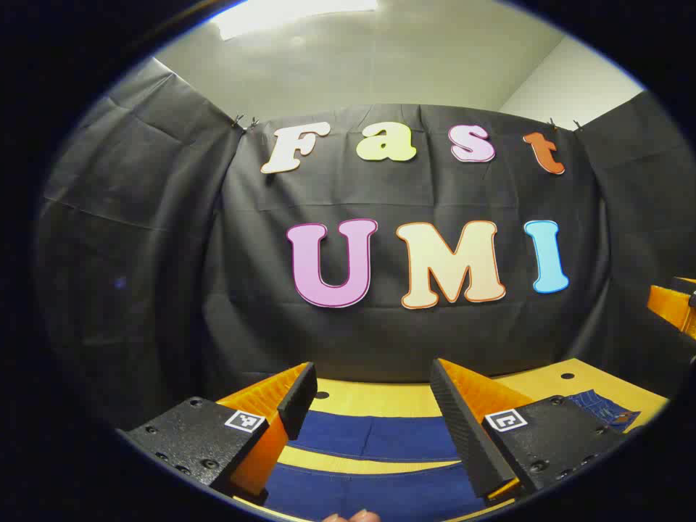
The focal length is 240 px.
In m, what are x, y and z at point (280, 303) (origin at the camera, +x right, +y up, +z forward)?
(-0.257, -0.178, 0.833)

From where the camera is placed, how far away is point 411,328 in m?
0.72

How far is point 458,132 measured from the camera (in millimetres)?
801

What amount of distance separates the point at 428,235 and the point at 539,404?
73.5 centimetres

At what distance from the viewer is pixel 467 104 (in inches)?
52.18

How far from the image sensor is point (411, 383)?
74.1 centimetres

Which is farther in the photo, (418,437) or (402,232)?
(402,232)

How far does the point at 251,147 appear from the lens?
0.95 metres

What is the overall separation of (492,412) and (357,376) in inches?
32.75

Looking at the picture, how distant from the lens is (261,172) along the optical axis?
3.026ft

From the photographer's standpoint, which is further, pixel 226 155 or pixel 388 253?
pixel 226 155

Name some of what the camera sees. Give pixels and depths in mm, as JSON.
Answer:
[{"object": "yellow table", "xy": [383, 398], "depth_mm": 661}]

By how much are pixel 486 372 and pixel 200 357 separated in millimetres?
1191

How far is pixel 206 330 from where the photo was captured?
2.850 feet

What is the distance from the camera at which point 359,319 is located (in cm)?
75.7

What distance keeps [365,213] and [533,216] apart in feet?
2.17

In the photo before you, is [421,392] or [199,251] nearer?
[421,392]

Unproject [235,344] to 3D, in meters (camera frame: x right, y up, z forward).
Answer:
(-0.501, -0.407, 0.874)
